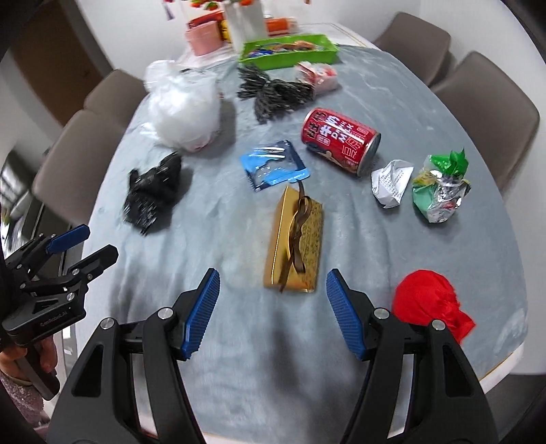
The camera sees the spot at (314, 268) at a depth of 19.6 cm.
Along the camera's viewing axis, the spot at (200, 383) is 17.0 cm out.
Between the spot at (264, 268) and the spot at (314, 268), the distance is 5.5 cm.
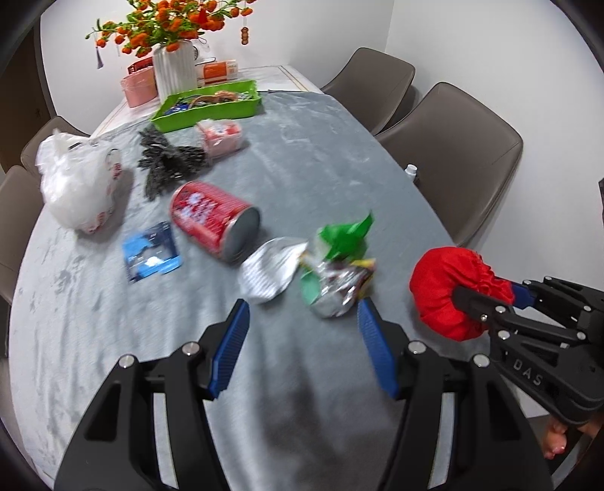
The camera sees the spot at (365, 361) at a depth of 19.2 cm.
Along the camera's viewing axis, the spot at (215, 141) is 31.1 cm out.
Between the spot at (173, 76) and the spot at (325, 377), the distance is 70.2 cm.
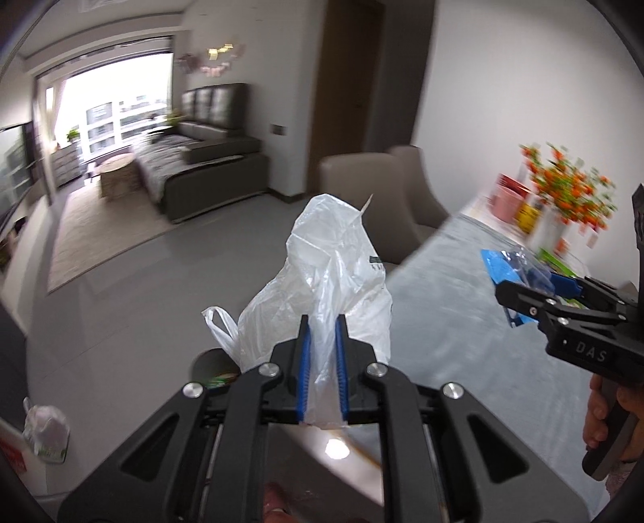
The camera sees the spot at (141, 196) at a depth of 214.9 cm.
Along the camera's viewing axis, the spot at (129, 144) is 270.6 cm out.
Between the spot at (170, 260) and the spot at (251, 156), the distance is 119.1 cm.
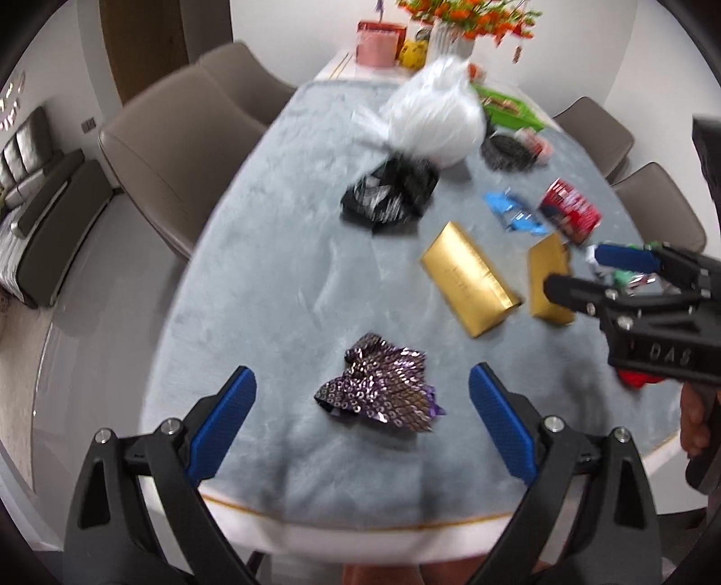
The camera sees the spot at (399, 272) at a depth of 27.0 cm.
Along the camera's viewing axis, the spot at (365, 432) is 19.5 cm out.
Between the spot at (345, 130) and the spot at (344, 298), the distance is 31.8 cm.
